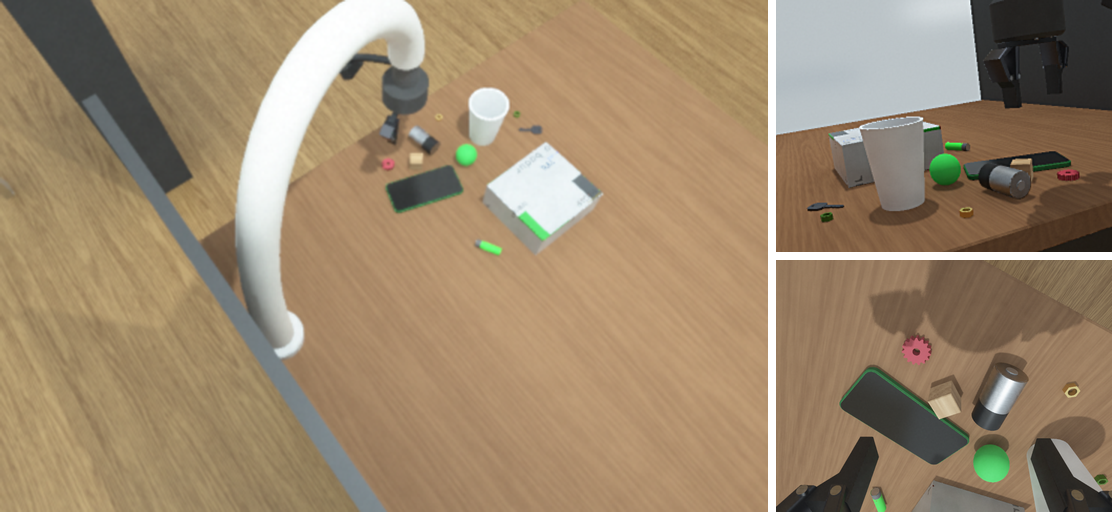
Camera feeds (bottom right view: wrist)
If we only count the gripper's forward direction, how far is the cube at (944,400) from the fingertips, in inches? 3.2 in
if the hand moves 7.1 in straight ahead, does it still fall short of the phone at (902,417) No
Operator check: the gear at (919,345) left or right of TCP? Left
